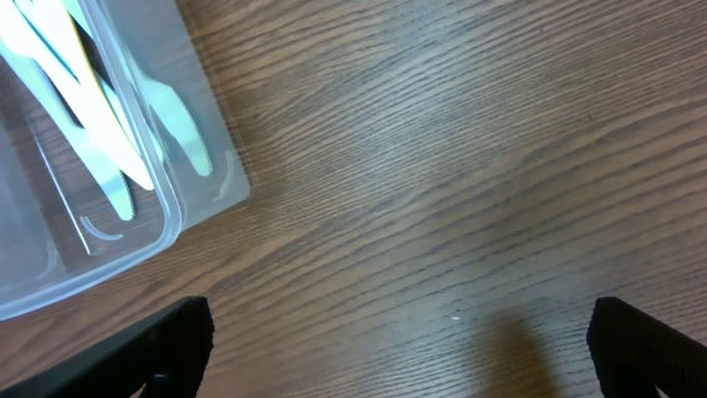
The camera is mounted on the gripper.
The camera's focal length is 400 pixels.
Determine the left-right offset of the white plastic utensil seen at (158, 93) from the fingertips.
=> I'd say 180 millimeters left.
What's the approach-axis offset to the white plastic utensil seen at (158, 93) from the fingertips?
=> 228 millimeters ahead.
